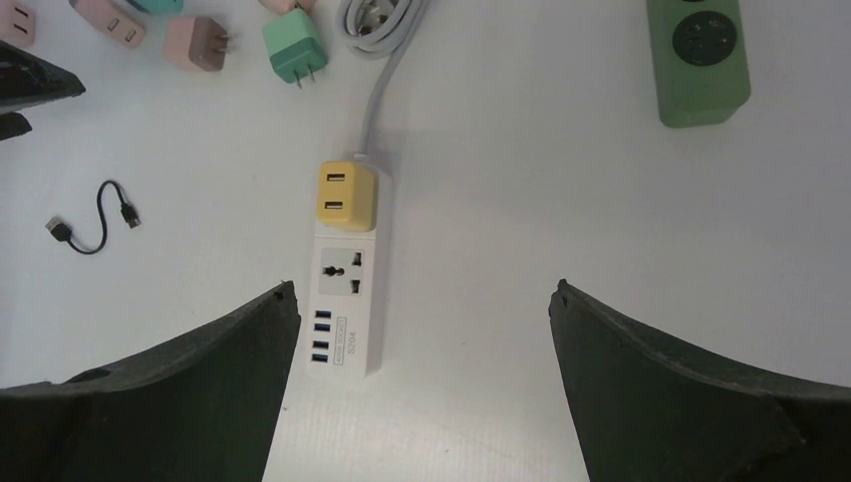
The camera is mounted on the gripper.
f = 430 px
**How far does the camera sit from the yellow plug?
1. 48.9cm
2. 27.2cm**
2. 27.2cm

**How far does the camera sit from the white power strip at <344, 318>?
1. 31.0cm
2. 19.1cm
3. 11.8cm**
1. 31.0cm

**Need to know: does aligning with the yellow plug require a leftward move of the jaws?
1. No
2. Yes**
2. Yes

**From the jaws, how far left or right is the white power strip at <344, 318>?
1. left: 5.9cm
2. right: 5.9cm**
1. left: 5.9cm

